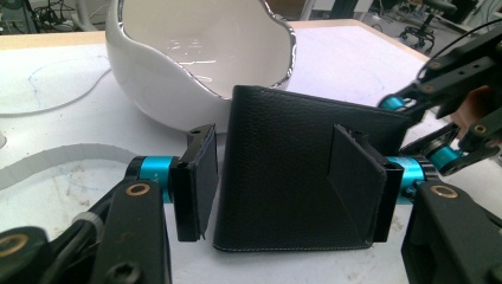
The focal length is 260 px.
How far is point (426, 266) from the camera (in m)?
0.065
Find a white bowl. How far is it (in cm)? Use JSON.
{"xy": [192, 47], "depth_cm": 23.8}
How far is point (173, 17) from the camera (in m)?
0.216
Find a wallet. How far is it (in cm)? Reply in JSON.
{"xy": [309, 188], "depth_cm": 15.4}
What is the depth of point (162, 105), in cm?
16.3
